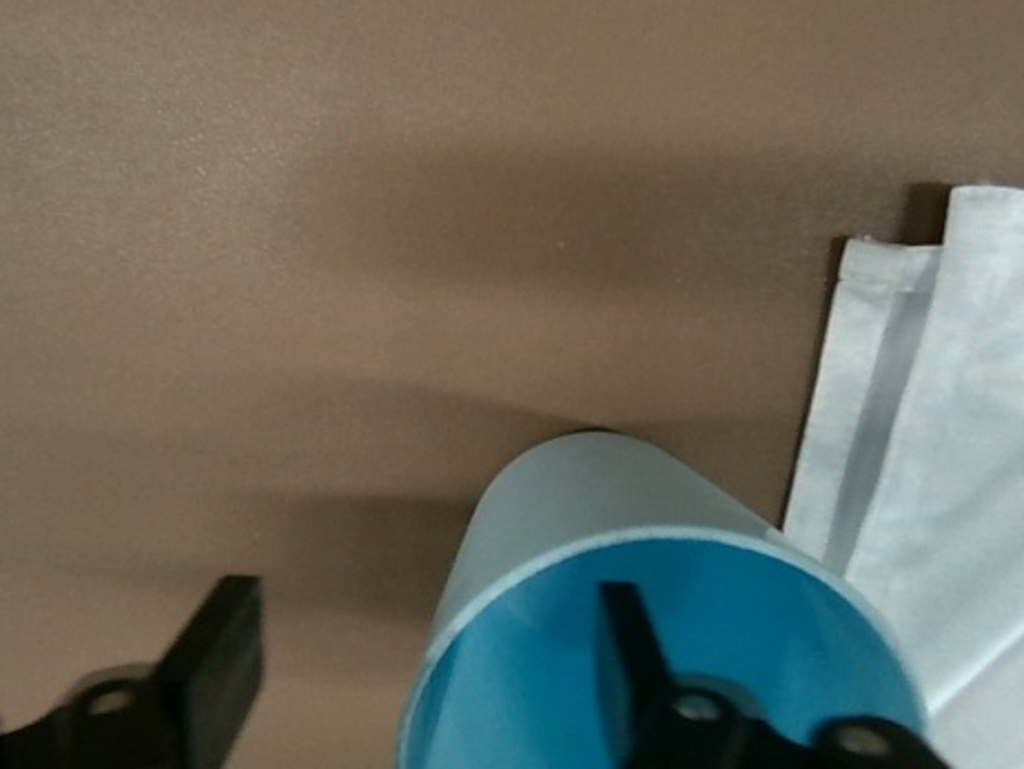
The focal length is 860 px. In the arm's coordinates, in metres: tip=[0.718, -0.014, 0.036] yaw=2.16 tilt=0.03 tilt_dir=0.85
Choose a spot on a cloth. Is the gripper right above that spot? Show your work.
Cloth: at (989, 475)
Spot straight below the gripper: (427, 642)
Error right in the image ≈ 0.127 m
Error up in the image ≈ 0.020 m
Image right, in the arm's axes = (cos(yaw), sin(yaw)) = (cos(2.16), sin(2.16)) = (-0.556, 0.831)
Image up, in the arm's axes = (-sin(yaw), cos(yaw)) = (-0.831, -0.556)
Move = error right × image right + error up × image up = 0.127 × (-0.556, 0.831) + 0.020 × (-0.831, -0.556) = (-0.087, 0.094) m
Goal = tip + move = (0.718, -0.014) + (-0.087, 0.094) = (0.631, 0.080) m
Distance to move = √((-0.087)² + 0.094²) = 0.128 m
Lined up (within 0.02 m)? 0.128 ≥ 0.02, so no
